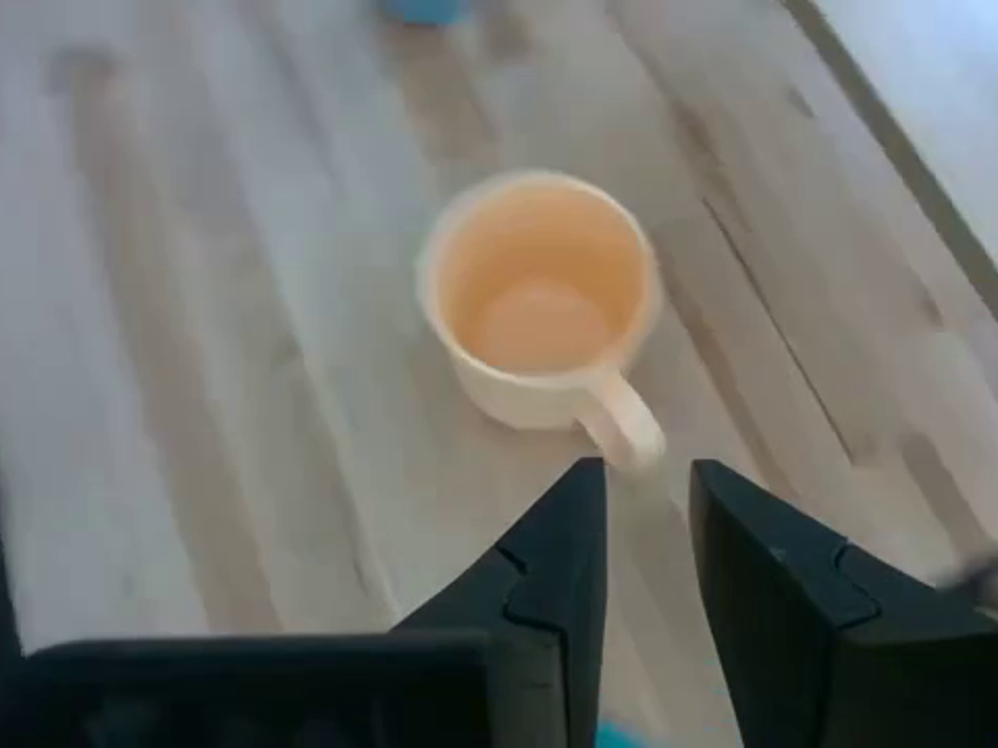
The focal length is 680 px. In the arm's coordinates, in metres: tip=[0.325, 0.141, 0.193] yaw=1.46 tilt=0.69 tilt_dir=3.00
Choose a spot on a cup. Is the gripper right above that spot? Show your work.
Cup: pixel (541, 289)
Where the gripper would land: (611, 561)
Gap right in the picture ~ -0.034 m
Gap up in the picture ~ 0.128 m
Picture right, in the arm's axes = (cos(yaw), sin(yaw)) = (cos(1.46), sin(1.46)) = (0.111, 0.994)
Picture up, in the arm's axes = (-sin(yaw), cos(yaw)) = (-0.994, 0.111)
Move = gap right * picture right + gap up * picture up = -0.034 * (0.111, 0.994) + 0.128 * (-0.994, 0.111) = (-0.131, -0.020) m
New position = tip + move = (0.325, 0.141) + (-0.131, -0.020) = (0.194, 0.121) m
Length of the move = sqrt((-0.131)**2 + (-0.020)**2) = 0.133 m
Lined up (within 0.02 m)? 0.133 >= 0.02, so no
